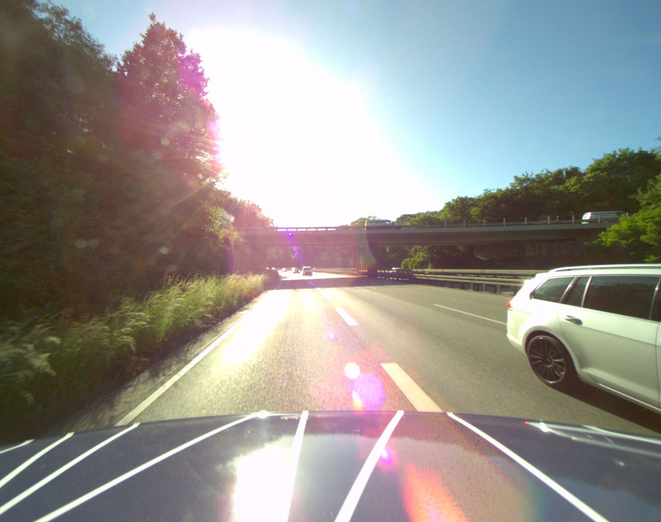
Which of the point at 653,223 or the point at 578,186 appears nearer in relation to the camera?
the point at 653,223

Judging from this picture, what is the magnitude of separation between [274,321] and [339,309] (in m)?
3.01

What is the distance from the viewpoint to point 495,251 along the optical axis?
47837mm

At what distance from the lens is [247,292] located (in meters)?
13.7

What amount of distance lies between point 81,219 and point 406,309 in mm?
11287

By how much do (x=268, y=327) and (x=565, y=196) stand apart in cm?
6109

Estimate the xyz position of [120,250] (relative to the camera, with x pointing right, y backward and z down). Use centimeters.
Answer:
(-719, -897, -34)

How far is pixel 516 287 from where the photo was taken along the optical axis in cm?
442

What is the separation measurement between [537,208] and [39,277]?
62096 millimetres

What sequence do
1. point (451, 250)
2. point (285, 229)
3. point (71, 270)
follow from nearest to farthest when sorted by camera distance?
point (71, 270)
point (285, 229)
point (451, 250)

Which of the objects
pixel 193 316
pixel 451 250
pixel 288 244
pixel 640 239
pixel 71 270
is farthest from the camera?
pixel 451 250

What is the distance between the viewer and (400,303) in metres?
12.2

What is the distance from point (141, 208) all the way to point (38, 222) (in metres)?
4.74

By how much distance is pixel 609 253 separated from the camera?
2748 centimetres

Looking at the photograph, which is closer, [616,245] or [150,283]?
[150,283]

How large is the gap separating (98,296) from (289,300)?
27.4ft

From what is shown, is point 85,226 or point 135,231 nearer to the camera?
point 85,226

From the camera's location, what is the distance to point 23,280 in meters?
5.81

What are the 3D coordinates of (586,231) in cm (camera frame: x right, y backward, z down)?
(2820, -3441, -323)

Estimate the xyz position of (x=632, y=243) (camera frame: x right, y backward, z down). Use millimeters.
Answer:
(24607, -25726, -1368)

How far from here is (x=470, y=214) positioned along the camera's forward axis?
5365cm

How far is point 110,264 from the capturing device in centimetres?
846

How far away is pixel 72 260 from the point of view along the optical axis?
24.0 feet
